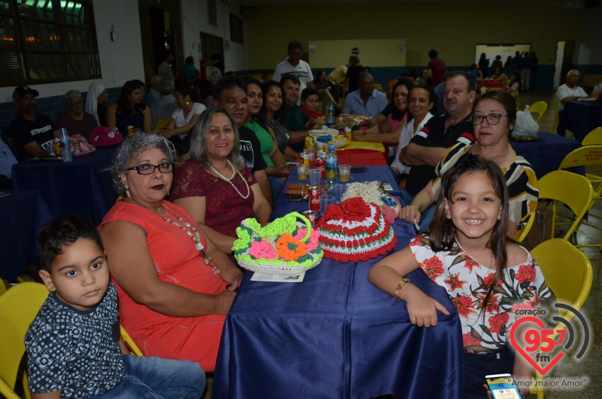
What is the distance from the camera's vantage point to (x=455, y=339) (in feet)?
4.51

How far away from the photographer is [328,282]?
158cm

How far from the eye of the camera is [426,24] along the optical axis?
17.8m

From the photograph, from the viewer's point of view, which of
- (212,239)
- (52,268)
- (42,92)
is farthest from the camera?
(42,92)

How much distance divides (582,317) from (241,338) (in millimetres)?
1241

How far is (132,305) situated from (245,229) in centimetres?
55

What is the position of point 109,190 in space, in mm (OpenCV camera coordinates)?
(-1897, -93, 4191)

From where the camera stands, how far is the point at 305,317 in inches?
54.2

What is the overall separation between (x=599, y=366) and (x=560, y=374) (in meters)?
0.22

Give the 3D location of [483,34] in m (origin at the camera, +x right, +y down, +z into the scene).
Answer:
(7.63, -6.88, 17.72)

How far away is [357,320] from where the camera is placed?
1365 mm

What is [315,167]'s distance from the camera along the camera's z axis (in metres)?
3.29

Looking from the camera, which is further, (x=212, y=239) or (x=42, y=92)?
(x=42, y=92)

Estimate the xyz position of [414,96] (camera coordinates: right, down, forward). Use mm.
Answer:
(1023, -929, 3824)

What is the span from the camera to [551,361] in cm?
158

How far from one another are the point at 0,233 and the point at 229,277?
5.42 feet

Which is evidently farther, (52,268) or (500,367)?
(500,367)

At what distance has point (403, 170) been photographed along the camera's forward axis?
12.8ft

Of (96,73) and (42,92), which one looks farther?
(96,73)

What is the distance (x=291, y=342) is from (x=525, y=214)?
1.48 metres

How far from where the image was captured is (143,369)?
1542 mm

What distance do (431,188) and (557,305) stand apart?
1090 millimetres

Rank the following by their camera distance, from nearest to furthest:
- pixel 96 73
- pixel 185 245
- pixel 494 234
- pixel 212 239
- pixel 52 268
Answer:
pixel 52 268, pixel 494 234, pixel 185 245, pixel 212 239, pixel 96 73
